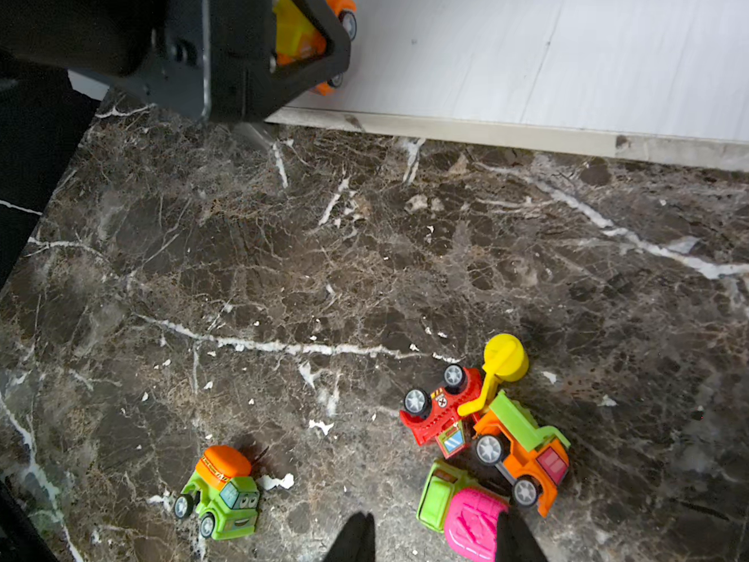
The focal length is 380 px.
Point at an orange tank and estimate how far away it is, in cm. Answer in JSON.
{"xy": [221, 464], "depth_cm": 23.5}
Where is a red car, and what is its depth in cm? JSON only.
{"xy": [431, 419], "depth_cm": 18.8}
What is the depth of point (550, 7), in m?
0.180
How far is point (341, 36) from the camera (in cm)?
18.6
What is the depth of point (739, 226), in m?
0.186
